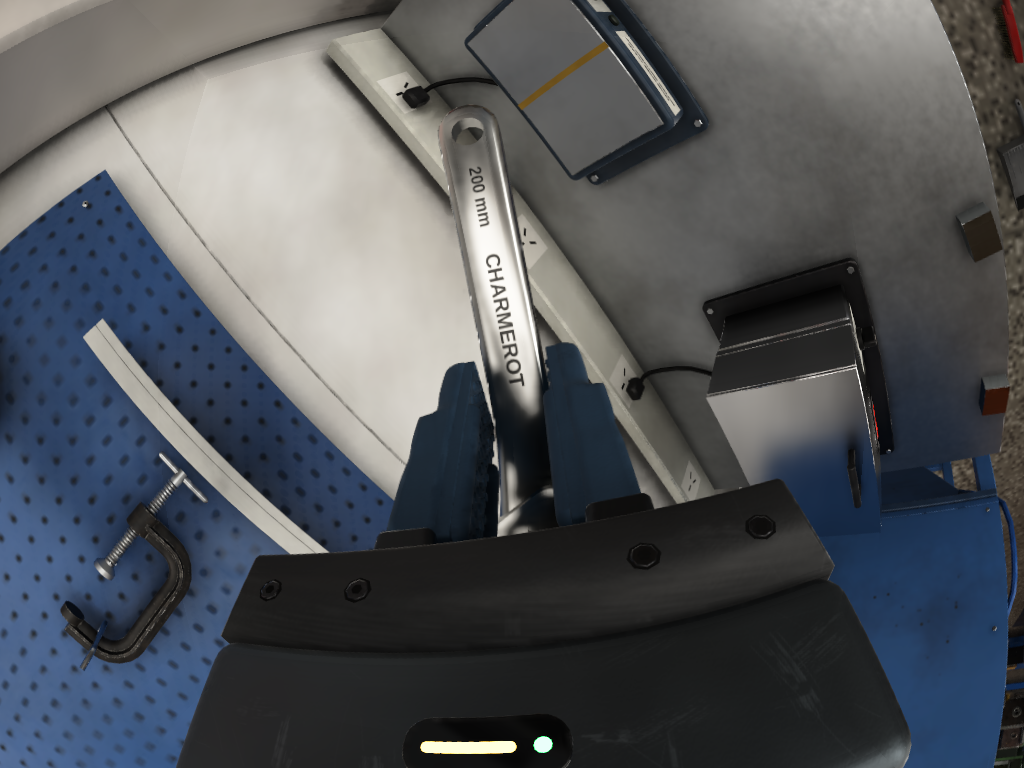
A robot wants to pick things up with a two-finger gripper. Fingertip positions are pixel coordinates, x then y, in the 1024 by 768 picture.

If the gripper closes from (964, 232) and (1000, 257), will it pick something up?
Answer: No

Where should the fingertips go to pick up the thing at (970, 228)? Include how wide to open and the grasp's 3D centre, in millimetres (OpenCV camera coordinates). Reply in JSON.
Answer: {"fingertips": [[962, 253], [991, 202]], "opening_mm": 87, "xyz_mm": [602, -201, 332]}

